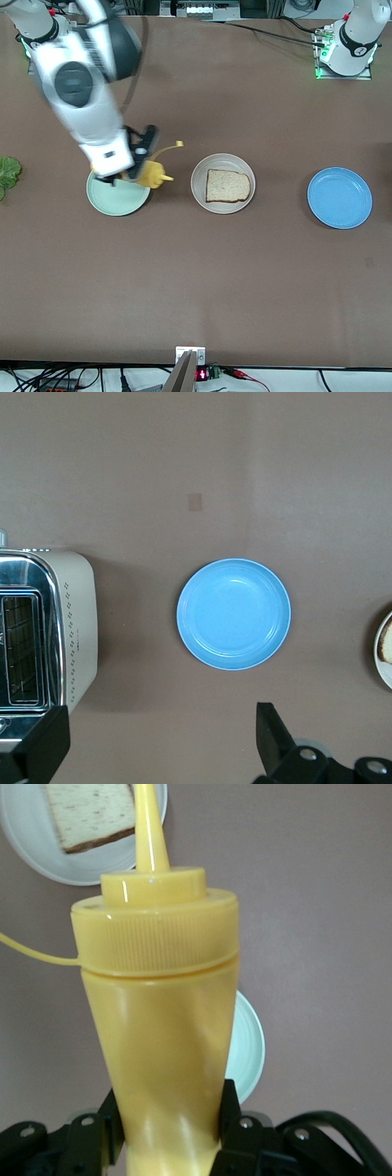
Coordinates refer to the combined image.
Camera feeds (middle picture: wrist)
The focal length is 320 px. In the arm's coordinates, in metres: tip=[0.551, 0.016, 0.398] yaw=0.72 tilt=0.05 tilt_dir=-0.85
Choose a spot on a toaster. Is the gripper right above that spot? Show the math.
Toaster: pixel (72, 629)
Where the gripper would land: (179, 594)
Error right in the image ≈ -0.142 m
Error up in the image ≈ -0.023 m
Image right, in the arm's axes = (cos(yaw), sin(yaw)) = (cos(0.72), sin(0.72)) = (0.752, 0.659)
Image up, in the arm's axes = (-sin(yaw), cos(yaw)) = (-0.659, 0.752)
Move = error right · image right + error up · image up = -0.142 · (0.752, 0.659) + (-0.023) · (-0.659, 0.752) = (-0.092, -0.111) m
Goal = tip + move = (0.551, 0.016) + (-0.092, -0.111) = (0.459, -0.095) m
Distance to move = √((-0.092)² + (-0.111)²) = 0.144 m
Lined up (within 0.02 m)? 0.144 ≥ 0.02, so no
